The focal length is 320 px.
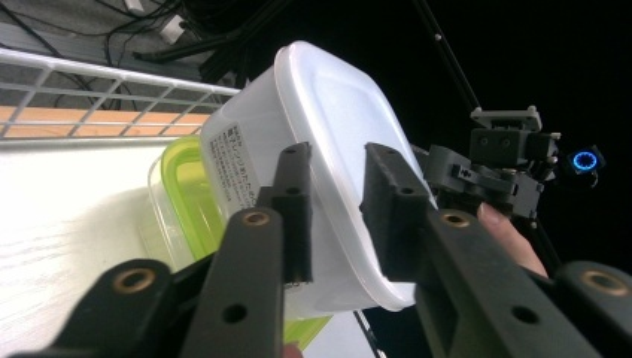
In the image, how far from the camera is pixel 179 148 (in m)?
0.147

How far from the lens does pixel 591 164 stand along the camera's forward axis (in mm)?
930

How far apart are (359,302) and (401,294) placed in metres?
0.016

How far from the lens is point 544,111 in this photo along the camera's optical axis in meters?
1.007

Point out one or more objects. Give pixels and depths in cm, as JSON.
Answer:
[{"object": "white container", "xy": [336, 170], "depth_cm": 11.0}]

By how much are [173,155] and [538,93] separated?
1.182 m

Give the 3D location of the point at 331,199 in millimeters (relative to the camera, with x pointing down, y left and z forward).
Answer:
(7, -5, 111)

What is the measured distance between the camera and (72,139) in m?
0.159

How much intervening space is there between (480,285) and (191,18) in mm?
1771

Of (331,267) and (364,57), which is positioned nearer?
(331,267)

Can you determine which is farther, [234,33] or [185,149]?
[234,33]

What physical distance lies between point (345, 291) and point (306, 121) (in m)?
0.064

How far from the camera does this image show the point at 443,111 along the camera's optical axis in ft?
3.805

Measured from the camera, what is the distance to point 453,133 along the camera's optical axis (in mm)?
1161

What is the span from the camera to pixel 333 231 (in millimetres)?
113

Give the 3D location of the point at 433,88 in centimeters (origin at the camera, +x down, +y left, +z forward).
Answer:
(-32.5, -41.9, 115.9)

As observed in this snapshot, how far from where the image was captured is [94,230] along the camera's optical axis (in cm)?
14.8

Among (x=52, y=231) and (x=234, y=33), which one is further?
(x=234, y=33)
